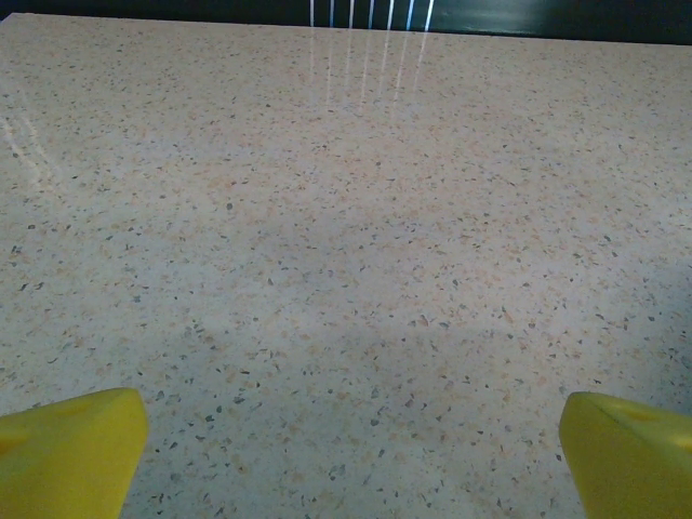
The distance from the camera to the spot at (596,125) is 12.3 in.
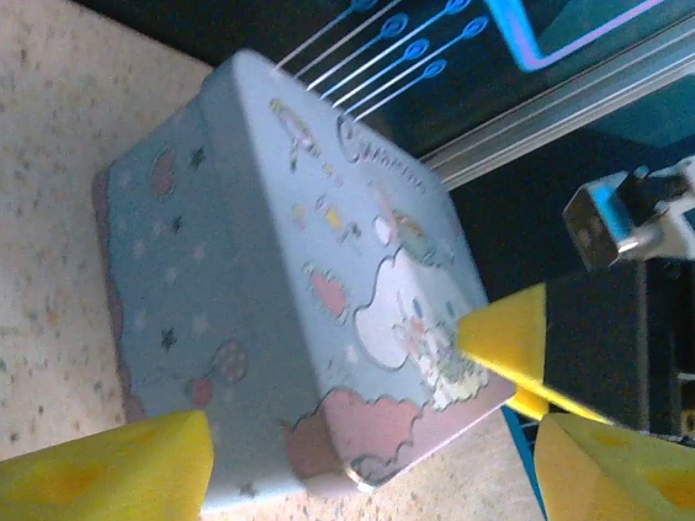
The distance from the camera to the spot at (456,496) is 12.7 in.
